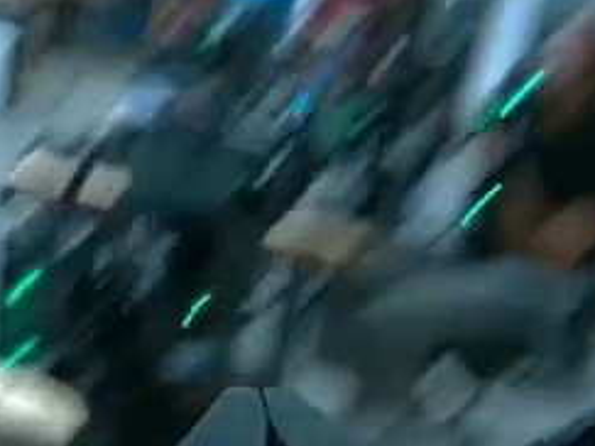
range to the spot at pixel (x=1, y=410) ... 780 millimeters.
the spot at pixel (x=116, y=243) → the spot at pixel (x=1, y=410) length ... 435 millimeters.
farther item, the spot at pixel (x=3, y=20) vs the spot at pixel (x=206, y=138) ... The spot at pixel (x=3, y=20).
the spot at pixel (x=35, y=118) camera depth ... 4795 millimeters.
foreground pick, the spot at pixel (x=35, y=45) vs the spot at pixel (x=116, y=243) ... The spot at pixel (x=116, y=243).
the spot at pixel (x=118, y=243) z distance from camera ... 441 millimeters.
